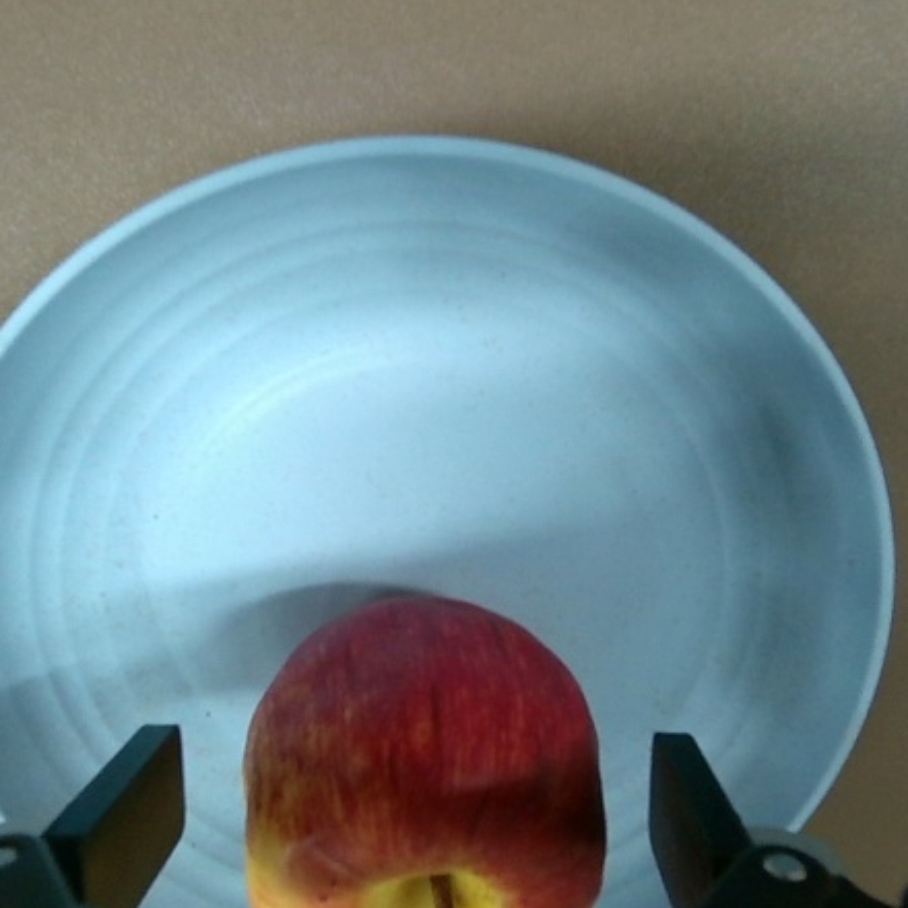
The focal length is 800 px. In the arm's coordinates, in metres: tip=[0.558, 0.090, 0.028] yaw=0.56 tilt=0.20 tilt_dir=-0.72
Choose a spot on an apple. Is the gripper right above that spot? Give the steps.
Apple: at (424, 752)
Spot straight below the gripper: (418, 779)
Error right in the picture: about 0.002 m
Error up in the picture: about 0.025 m
Picture right, in the arm's axes = (cos(yaw), sin(yaw)) = (cos(0.56), sin(0.56)) = (0.847, 0.531)
Picture up, in the arm's axes = (-sin(yaw), cos(yaw)) = (-0.531, 0.847)
Move = error right * picture right + error up * picture up = 0.002 * (0.847, 0.531) + 0.025 * (-0.531, 0.847) = (-0.012, 0.022) m
Target = tip + move = (0.558, 0.090) + (-0.012, 0.022) = (0.546, 0.112) m
Length of the move = sqrt((-0.012)^2 + 0.022^2) = 0.025 m
Lined up (within 0.02 m)? 0.025 >= 0.02, so no
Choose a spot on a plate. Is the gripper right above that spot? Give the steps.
Plate: at (360, 370)
Spot straight below the gripper: (418, 779)
Error right in the picture: about -0.010 m
Error up in the picture: about 0.080 m
Picture right, in the arm's axes = (cos(yaw), sin(yaw)) = (cos(0.56), sin(0.56)) = (0.847, 0.531)
Picture up, in the arm's axes = (-sin(yaw), cos(yaw)) = (-0.531, 0.847)
Move = error right * picture right + error up * picture up = -0.010 * (0.847, 0.531) + 0.080 * (-0.531, 0.847) = (-0.051, 0.062) m
Target = tip + move = (0.558, 0.090) + (-0.051, 0.062) = (0.507, 0.152) m
Length of the move = sqrt((-0.051)^2 + 0.062^2) = 0.080 m
Lined up (within 0.02 m)? 0.080 >= 0.02, so no
